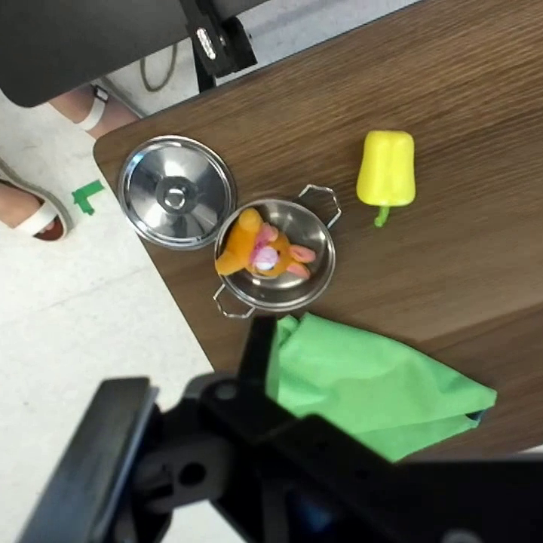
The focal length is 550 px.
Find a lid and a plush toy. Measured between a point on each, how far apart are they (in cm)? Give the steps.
Lid: at (177, 191), depth ≈ 46.5 cm
Plush toy: at (258, 250), depth ≈ 44.2 cm
Difference across the image ≈ 8.7 cm
Depth difference = 46.5 - 44.2 = 2.3 cm
Straight-line distance = √(difference across the image² + depth difference²) = √(8.7² + 2.3²) = 9.0 cm
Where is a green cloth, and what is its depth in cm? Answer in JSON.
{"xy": [348, 375], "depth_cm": 52.7}
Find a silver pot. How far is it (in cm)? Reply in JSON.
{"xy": [278, 295], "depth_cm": 49.8}
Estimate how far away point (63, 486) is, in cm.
8.7
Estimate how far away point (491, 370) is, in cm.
53.9
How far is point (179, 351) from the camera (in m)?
1.369
